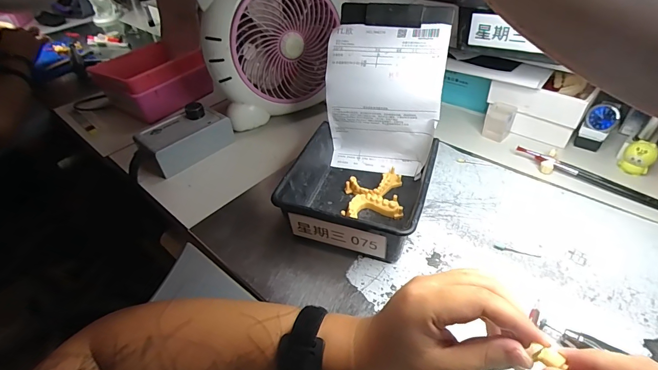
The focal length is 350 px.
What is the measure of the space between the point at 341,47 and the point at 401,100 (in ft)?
0.343

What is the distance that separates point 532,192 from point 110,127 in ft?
2.540

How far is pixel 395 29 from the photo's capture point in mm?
439

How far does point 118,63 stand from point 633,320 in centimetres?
89.9

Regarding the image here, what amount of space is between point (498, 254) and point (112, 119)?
0.750 metres

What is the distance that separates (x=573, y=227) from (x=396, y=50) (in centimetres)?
30.2

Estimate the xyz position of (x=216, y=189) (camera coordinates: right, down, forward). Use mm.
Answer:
(-180, 7, 562)

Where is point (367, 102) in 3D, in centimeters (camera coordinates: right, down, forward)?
(5.1, -10.8, 46.4)

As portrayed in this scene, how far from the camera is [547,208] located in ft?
1.461

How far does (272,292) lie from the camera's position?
14.87 inches

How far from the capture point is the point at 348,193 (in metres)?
0.481

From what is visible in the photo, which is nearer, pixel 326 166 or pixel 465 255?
pixel 465 255

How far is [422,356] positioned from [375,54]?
349mm

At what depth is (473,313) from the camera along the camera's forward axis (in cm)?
22.7

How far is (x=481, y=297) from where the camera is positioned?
227 mm

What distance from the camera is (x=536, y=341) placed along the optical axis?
0.219m

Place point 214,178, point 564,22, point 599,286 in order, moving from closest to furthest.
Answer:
point 564,22
point 599,286
point 214,178

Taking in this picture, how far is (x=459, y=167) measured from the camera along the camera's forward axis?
0.520 m

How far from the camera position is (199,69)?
684 millimetres

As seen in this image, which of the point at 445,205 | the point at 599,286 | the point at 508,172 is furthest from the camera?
the point at 508,172

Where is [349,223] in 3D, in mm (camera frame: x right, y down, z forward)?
(21, 40, 368)

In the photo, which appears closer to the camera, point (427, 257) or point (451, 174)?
point (427, 257)
